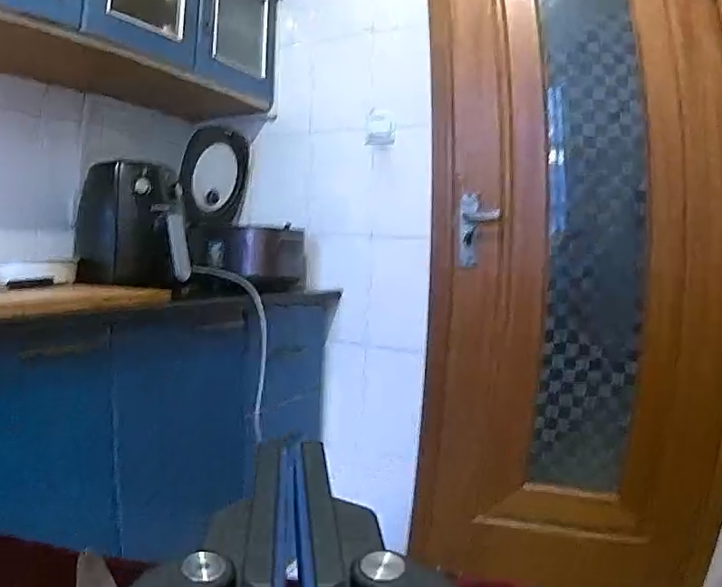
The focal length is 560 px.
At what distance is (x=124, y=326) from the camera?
0.861 m

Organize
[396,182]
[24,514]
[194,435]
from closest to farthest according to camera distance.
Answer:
[24,514] → [194,435] → [396,182]

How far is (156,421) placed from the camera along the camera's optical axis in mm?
943

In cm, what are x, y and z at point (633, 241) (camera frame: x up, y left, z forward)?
(12.8, -65.9, 122.1)

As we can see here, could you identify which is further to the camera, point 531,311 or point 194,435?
point 531,311

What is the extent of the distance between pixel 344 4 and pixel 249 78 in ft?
1.217

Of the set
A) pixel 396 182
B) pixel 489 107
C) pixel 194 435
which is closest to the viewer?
pixel 194 435

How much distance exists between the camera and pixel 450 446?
1398 millimetres

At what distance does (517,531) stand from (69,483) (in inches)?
43.25

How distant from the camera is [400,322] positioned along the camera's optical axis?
4.841 ft

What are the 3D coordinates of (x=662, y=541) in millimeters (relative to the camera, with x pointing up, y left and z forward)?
(-616, -802, 1180)

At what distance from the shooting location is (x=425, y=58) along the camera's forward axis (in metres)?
1.408

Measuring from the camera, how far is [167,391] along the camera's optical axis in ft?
3.171

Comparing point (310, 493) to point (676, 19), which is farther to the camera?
point (676, 19)

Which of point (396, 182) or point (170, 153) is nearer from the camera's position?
point (396, 182)

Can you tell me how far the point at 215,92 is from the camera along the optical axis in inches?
54.22

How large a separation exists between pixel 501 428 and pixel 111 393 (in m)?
0.937

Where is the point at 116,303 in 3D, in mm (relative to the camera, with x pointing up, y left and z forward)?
(-13, 386, 821)

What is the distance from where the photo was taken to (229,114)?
1606 millimetres

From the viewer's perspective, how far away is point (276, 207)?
160.7 cm

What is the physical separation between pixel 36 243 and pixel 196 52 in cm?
61.7

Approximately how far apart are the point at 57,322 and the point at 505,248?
1012 mm

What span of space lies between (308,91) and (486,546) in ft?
4.491
